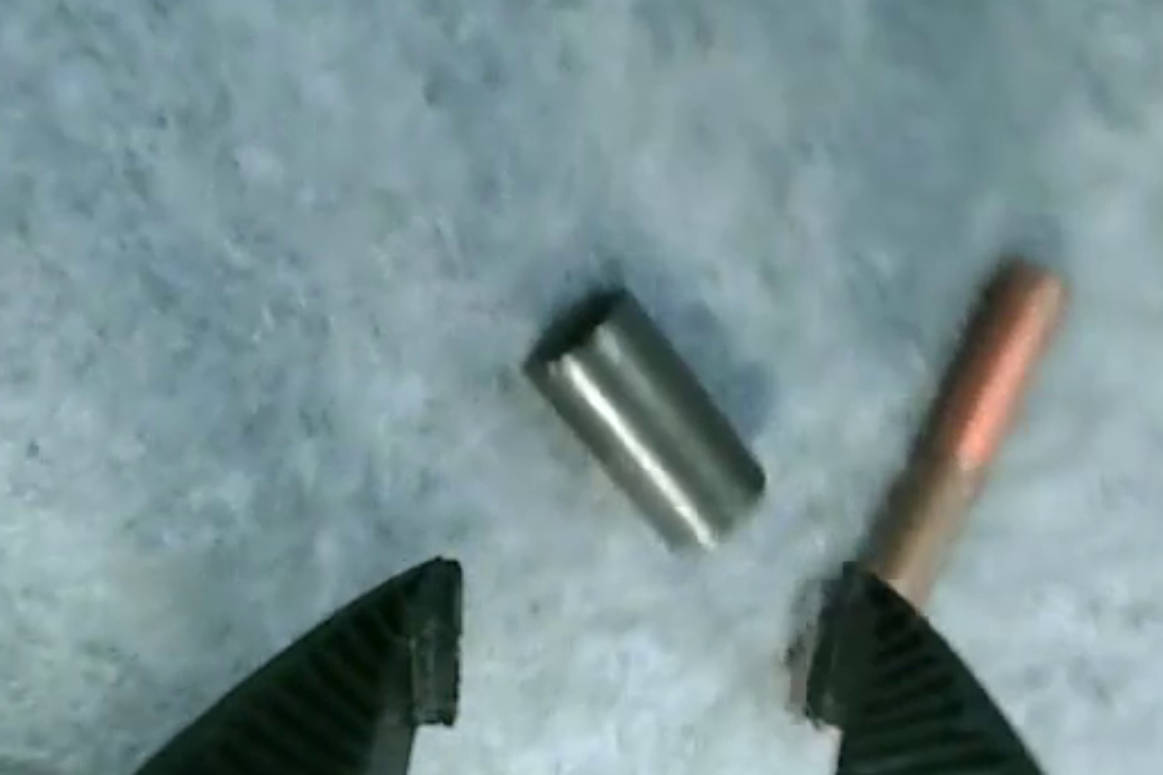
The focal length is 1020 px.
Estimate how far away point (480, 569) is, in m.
0.162
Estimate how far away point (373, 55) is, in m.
0.131
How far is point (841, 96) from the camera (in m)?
0.131
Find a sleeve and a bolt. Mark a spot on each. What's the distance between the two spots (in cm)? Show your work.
Sleeve: at (650, 419), depth ≈ 13.4 cm
Bolt: at (966, 432), depth ≈ 14.0 cm
Difference in the image plane ≈ 4.3 cm
Depth difference = 14.0 - 13.4 = 0.6 cm
Straight-line distance = sqrt(difference in the image plane^2 + depth difference^2) = sqrt(4.3^2 + 0.6^2) = 4.3 cm
